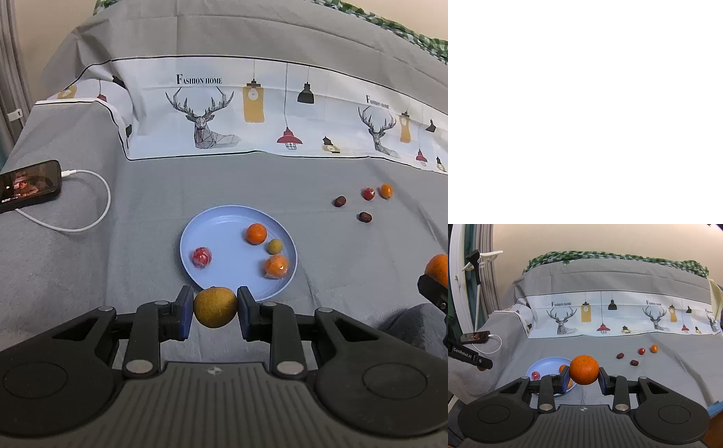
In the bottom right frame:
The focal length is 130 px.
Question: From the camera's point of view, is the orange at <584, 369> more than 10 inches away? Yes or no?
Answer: no

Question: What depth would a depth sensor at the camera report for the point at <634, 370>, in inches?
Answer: 18.3 inches

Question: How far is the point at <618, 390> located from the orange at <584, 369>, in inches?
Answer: 2.1 inches

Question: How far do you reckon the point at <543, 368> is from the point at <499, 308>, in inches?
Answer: 37.1 inches

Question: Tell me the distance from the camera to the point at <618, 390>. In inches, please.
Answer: 3.0 inches

